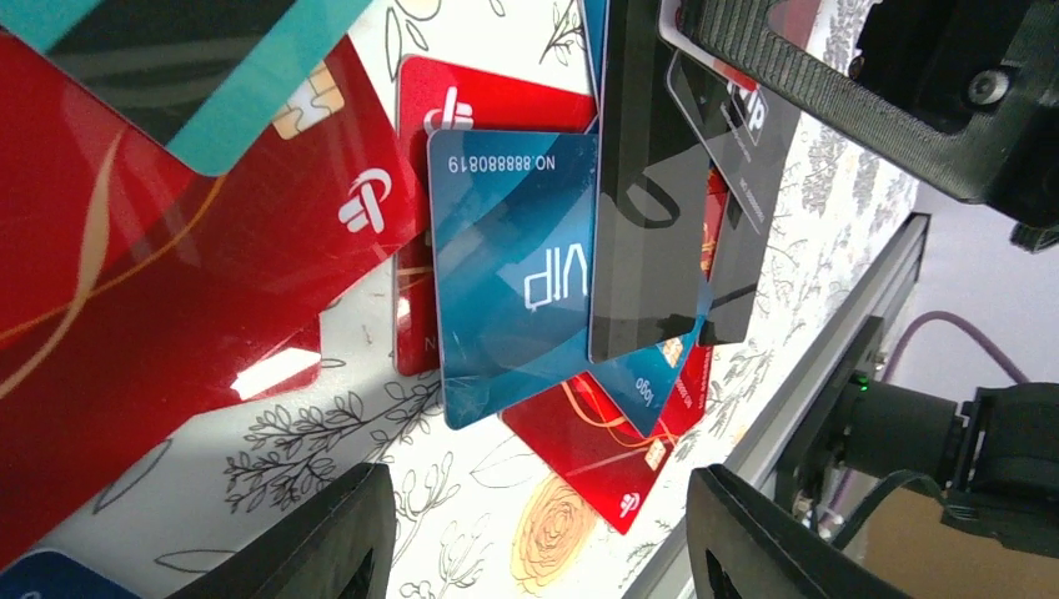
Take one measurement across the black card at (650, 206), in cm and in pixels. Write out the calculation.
Actual size ≈ 7.7 cm
Opposite edges: (644, 346), (659, 40)
Size in the image = √((659 − 644)² + (346 − 40)²) = 306 px
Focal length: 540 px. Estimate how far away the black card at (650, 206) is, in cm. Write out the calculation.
Distance = focal length × actual size ÷ size in the image = 540 × 7.7 ÷ 306 = 13.6 cm
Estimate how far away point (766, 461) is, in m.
0.284
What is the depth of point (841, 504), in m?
0.411
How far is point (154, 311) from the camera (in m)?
0.065
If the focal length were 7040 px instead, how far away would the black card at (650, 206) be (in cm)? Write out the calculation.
Distance = focal length × actual size ÷ size in the image = 7040 × 7.7 ÷ 306 = 177.2 cm
